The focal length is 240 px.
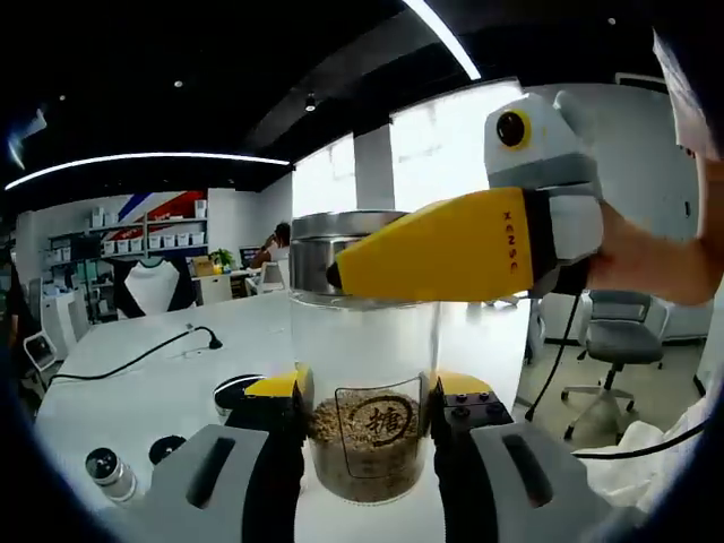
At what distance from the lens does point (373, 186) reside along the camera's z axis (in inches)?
112.19

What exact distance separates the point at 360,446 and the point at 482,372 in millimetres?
346

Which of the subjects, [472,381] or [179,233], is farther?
[179,233]

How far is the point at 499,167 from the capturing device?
128mm

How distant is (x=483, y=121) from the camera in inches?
75.40

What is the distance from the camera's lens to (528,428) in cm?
5.3

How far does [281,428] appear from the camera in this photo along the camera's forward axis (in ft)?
0.209

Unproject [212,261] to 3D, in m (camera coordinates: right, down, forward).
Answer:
(-1.953, -0.088, 2.481)

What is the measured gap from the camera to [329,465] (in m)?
0.078

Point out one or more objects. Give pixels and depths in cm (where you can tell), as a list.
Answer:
- dark Chinese character [388,421]: 7.2 cm
- clear glass seasoning bottle [364,390]

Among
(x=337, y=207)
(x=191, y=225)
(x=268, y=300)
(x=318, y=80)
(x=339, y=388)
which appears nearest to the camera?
(x=339, y=388)

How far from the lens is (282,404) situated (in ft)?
0.255

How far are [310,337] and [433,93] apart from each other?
9.760ft

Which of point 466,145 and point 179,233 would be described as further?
point 179,233

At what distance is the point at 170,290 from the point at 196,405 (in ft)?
3.040

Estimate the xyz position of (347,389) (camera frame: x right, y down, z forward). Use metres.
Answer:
(-0.007, 0.040, 0.071)

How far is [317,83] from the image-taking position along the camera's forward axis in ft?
6.358

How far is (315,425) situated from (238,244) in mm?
5284
